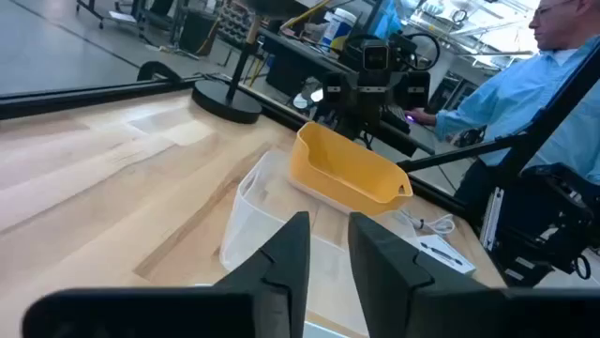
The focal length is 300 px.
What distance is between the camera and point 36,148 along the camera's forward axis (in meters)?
0.30

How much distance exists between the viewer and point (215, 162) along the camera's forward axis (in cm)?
43.5

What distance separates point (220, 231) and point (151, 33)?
4.02 meters

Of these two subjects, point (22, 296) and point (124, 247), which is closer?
point (22, 296)

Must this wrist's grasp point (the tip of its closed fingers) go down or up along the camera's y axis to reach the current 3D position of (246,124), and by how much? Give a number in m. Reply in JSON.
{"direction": "up", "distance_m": 0.113}

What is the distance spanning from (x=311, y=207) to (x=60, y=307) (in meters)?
0.41

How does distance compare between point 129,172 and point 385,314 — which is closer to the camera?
point 385,314

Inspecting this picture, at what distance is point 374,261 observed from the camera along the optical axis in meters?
0.07

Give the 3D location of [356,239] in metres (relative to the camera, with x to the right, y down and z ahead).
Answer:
(0.016, 0.020, 0.090)

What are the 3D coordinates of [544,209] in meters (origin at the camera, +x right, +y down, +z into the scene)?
(0.575, 0.090, 0.714)

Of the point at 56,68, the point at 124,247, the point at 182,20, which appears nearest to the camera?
the point at 124,247

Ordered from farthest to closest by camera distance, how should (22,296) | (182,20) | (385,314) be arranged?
(182,20), (22,296), (385,314)

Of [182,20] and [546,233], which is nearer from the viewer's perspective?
[546,233]

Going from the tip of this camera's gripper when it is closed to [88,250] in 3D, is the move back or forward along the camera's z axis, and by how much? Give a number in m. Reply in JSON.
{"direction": "forward", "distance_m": 0.130}

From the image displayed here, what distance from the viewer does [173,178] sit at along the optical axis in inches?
14.31

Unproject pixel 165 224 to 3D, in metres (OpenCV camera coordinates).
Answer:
(-0.135, 0.052, 0.297)

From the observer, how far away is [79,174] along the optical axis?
0.30m

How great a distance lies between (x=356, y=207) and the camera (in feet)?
1.48

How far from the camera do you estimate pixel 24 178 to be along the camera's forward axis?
26.9 cm

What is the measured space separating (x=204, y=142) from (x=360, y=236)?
42.6cm

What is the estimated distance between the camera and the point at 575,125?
727 millimetres

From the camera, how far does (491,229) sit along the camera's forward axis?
66.1cm

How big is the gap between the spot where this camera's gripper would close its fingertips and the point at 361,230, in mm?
23

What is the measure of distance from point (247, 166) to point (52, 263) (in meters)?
0.28

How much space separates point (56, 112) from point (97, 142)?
0.08m

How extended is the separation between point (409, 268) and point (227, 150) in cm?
44.1

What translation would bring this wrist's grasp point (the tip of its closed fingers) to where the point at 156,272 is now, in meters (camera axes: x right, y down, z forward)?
(-0.131, 0.064, 0.140)
